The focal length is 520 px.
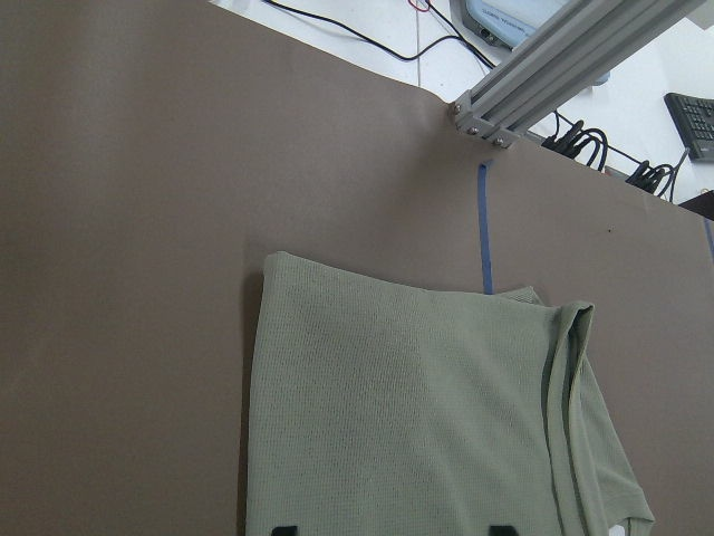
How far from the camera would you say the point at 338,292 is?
37.1cm

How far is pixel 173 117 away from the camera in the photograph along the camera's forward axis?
35.3 centimetres

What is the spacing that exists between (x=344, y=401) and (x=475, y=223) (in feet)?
0.699

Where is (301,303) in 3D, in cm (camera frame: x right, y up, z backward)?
(-3.8, -2.2, -35.2)

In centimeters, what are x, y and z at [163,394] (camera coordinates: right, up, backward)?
(-10.9, -6.9, -29.2)

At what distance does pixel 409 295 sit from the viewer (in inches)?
15.86

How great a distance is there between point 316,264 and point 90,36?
0.212 m

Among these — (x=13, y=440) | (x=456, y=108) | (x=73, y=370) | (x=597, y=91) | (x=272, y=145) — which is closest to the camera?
(x=13, y=440)

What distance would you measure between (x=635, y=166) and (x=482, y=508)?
0.687 m

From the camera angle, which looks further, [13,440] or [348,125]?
[348,125]

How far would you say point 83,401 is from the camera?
10.67 inches

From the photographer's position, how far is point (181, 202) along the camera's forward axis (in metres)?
0.336

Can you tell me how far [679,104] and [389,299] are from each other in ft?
2.984

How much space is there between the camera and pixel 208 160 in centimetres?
35.6

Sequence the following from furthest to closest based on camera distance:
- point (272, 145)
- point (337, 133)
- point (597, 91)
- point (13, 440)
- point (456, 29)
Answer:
point (597, 91) → point (456, 29) → point (337, 133) → point (272, 145) → point (13, 440)

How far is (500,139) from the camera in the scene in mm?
503

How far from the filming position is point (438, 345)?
401mm

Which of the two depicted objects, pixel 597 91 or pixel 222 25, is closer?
pixel 222 25

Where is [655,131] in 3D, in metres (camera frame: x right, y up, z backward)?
(0.539, 0.253, -0.937)

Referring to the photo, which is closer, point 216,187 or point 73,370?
point 73,370

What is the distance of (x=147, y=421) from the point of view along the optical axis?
0.283 m

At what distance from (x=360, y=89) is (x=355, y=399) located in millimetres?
264

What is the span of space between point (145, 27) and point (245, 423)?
28.1 cm
